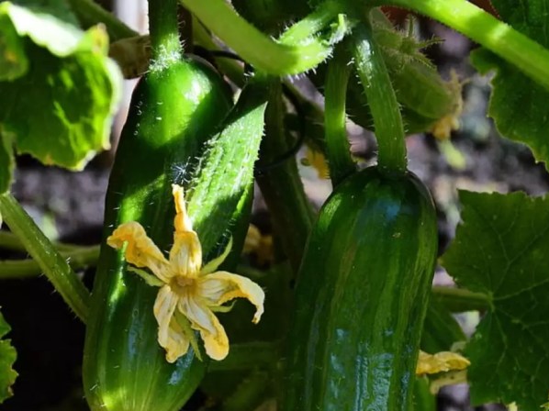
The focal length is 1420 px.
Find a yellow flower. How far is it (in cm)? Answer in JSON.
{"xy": [186, 285], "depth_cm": 49.8}
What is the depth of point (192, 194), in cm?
51.8
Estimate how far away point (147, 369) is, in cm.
51.0
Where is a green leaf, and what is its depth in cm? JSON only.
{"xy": [517, 291], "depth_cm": 66.6}
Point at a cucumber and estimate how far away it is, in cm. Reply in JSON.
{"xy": [146, 201], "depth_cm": 52.8}
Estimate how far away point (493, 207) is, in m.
0.667
